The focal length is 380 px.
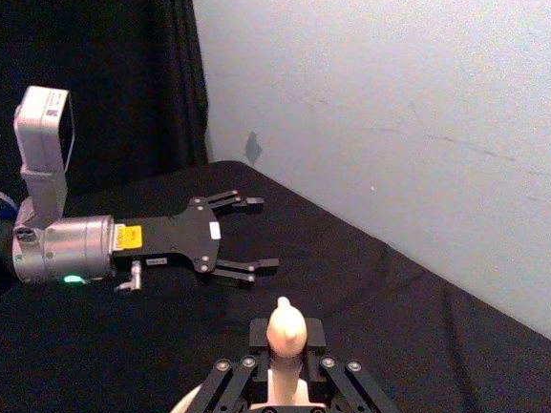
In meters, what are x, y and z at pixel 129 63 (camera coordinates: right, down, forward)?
(-0.327, -0.321, 0.835)

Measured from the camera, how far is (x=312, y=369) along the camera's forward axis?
13.5 centimetres

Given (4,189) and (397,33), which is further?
(4,189)

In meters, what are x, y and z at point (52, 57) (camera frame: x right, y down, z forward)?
(-0.455, -0.304, 0.754)

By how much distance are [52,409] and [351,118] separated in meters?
0.495

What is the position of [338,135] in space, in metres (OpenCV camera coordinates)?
(0.097, -0.109, 0.585)

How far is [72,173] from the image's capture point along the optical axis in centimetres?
84.7

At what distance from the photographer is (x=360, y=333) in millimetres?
410

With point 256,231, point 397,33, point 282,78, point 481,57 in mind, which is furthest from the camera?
point 282,78

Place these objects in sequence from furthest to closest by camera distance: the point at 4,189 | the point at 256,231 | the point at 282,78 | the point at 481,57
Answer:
the point at 4,189, the point at 282,78, the point at 256,231, the point at 481,57

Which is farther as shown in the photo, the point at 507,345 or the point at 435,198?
the point at 435,198

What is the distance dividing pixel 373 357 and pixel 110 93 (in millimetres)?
771

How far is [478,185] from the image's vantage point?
0.424 meters

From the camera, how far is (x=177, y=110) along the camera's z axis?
89.4 cm

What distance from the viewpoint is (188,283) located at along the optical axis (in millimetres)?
489

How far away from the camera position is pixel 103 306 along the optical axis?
45.0 cm

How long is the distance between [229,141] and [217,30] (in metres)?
0.238

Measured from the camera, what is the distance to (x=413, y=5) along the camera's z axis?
42.7 centimetres

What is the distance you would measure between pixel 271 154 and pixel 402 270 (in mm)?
365

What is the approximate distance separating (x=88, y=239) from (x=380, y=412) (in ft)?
0.921

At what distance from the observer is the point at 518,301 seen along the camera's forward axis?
16.72 inches

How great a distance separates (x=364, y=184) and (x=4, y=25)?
2.383 feet

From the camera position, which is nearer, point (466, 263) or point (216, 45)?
point (466, 263)
